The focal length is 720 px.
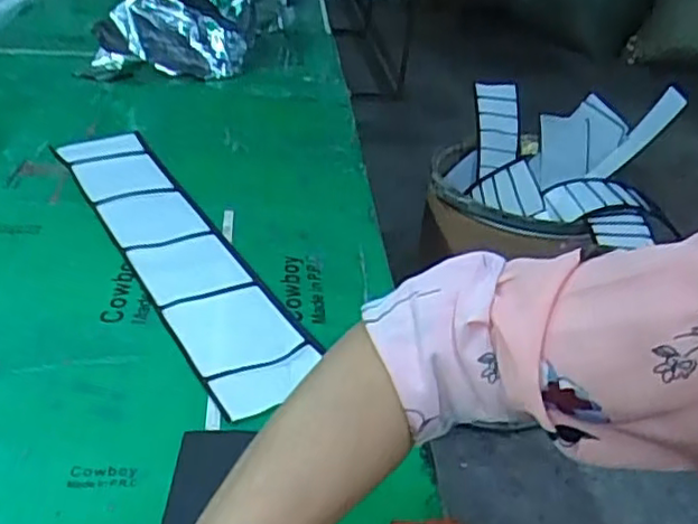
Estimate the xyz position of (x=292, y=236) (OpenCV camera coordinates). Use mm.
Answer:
(-57, -25, 725)

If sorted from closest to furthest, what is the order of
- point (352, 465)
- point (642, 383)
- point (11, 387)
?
point (642, 383) < point (352, 465) < point (11, 387)

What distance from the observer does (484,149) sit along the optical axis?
149.2 centimetres

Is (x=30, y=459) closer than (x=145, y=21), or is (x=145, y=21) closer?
(x=30, y=459)

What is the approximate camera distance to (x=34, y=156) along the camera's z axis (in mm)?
814

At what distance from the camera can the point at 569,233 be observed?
1215 mm

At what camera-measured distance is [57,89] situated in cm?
101.9

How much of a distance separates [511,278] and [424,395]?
62 mm

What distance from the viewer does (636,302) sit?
0.827 feet

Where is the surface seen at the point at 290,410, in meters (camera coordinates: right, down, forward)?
(-0.024, 0.062, 0.301)

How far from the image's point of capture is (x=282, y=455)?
28.4cm

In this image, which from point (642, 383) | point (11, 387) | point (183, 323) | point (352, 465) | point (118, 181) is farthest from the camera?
point (118, 181)

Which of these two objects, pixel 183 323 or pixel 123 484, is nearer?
pixel 123 484

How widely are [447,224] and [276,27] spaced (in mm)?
463

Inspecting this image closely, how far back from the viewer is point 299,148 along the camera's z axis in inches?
35.48

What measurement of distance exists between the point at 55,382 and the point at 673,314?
1.447 ft

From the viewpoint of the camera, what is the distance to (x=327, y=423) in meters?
0.29

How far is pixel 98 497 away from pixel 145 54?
759mm

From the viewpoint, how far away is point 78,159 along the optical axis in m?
0.81

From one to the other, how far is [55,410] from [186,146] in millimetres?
433

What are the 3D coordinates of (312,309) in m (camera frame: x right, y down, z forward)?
(-0.033, 0.042, 0.634)

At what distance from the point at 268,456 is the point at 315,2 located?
1.29m

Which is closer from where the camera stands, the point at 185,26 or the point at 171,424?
the point at 171,424
